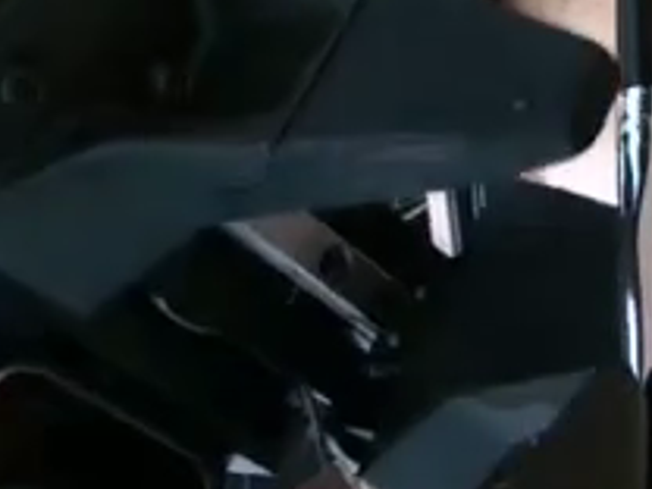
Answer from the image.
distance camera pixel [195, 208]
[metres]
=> Approx. 0.129 metres
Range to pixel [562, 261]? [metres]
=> Approx. 0.158 metres
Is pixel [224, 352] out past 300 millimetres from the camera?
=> No
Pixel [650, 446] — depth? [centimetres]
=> Approx. 8.3 centimetres
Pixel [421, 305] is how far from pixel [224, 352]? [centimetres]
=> Approx. 3.5 centimetres
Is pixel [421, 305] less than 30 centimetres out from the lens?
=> Yes
